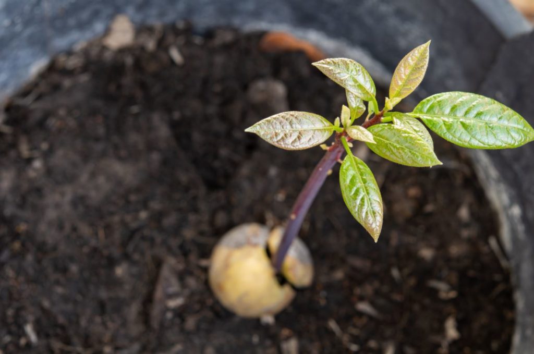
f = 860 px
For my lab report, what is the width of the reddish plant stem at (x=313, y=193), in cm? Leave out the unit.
0.5

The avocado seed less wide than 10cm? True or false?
true

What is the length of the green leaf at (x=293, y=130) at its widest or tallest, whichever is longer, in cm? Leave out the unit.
2.5

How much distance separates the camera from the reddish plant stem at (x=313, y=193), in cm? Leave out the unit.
29.9

